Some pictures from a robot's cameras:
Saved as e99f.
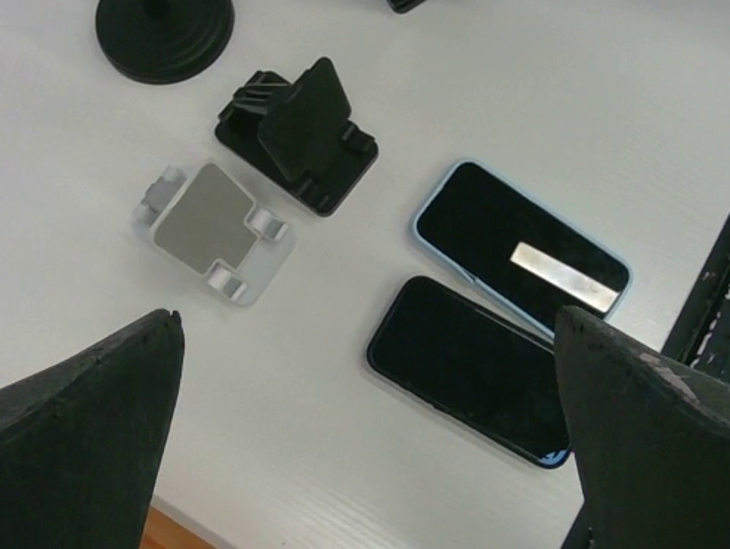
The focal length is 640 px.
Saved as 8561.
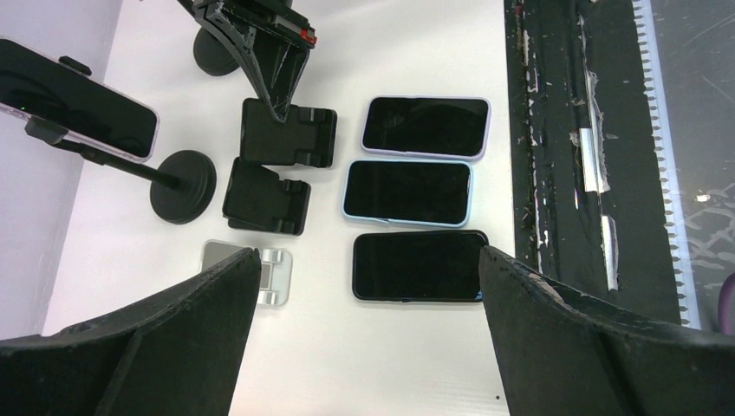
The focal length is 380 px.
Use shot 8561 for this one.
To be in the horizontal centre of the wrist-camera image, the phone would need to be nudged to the right.
